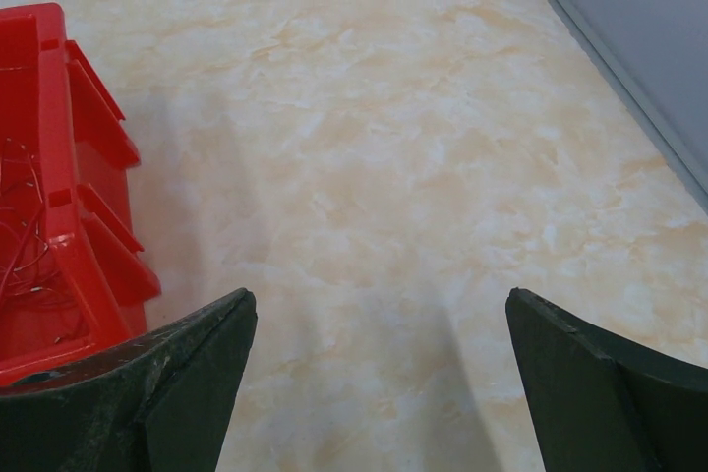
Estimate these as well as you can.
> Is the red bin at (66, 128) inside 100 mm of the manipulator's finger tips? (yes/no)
no
